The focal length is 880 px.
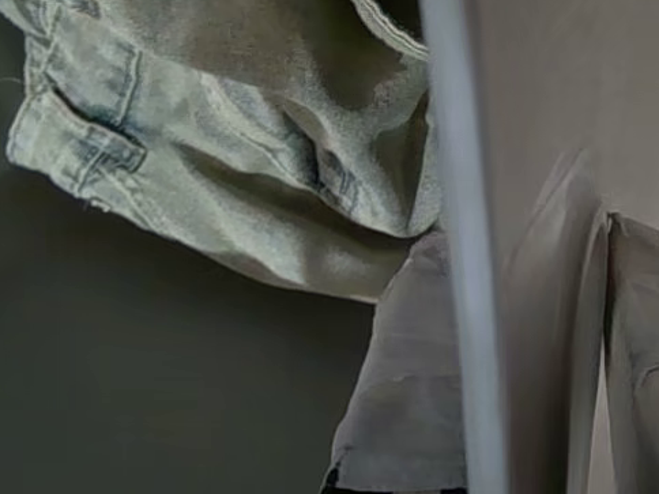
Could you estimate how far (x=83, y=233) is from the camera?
0.419 meters

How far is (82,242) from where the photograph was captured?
414mm

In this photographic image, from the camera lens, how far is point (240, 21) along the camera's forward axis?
0.925 feet

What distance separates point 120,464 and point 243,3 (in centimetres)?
15.7

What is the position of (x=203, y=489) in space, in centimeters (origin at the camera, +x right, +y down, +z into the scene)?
(-4.1, 8.0, 29.3)

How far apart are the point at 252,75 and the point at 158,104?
8.8 cm

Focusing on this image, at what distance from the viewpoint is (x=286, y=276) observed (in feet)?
1.132

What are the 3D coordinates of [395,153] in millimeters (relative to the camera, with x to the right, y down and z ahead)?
(24, -33, 311)

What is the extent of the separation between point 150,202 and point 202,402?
0.096m

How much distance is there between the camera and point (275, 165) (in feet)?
1.094

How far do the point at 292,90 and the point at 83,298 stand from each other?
14.9cm

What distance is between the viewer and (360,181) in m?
0.314

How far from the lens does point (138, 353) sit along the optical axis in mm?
354

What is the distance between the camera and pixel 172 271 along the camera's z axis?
1.307 ft

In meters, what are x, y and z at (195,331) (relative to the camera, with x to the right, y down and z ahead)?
(-0.053, 0.034, 0.363)

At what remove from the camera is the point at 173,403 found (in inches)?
12.95
